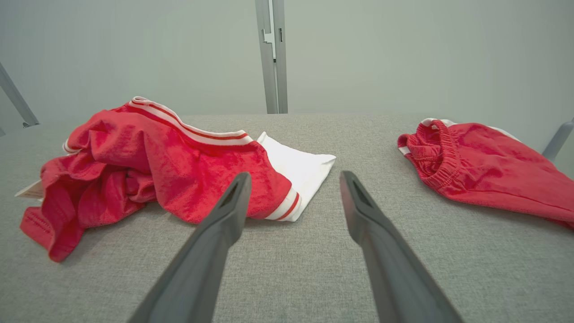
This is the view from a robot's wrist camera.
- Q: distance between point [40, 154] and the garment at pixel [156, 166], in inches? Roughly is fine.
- About 13 inches
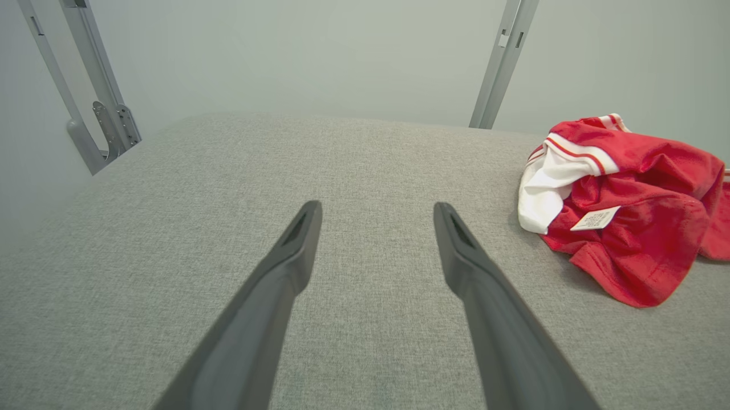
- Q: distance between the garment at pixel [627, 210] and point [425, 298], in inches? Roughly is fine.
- About 7 inches
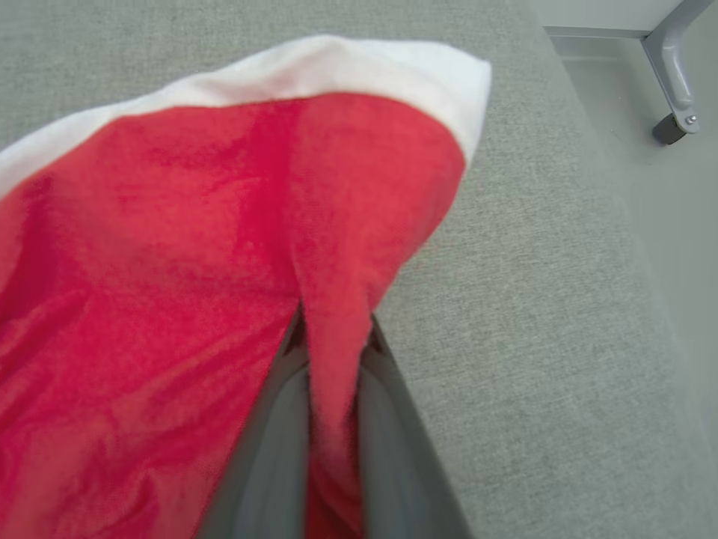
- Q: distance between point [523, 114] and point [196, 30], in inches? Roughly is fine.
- About 7 inches
